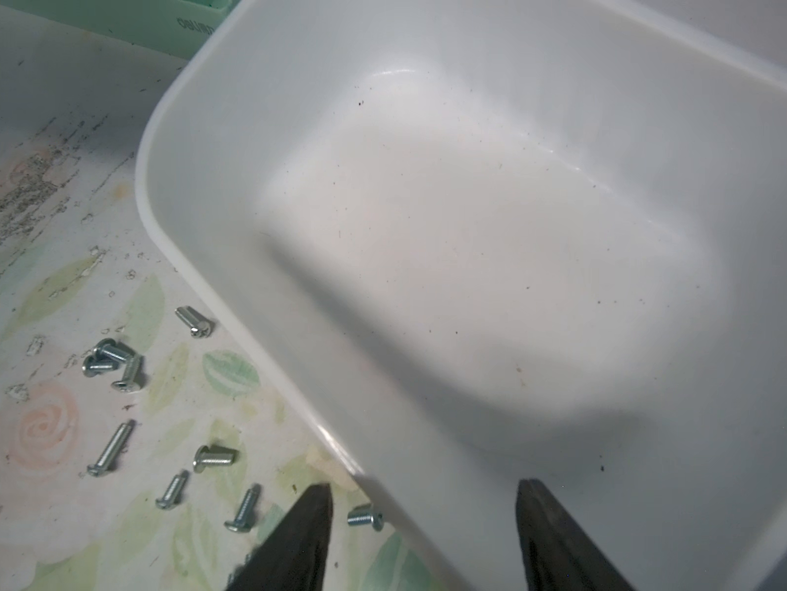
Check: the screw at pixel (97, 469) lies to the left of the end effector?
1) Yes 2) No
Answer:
1) Yes
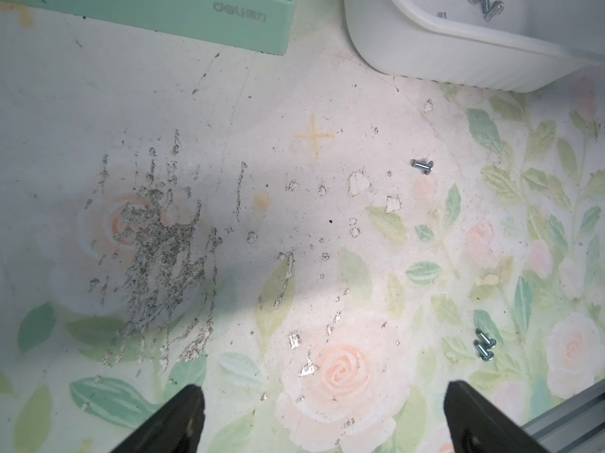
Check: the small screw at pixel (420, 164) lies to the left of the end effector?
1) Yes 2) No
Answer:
2) No
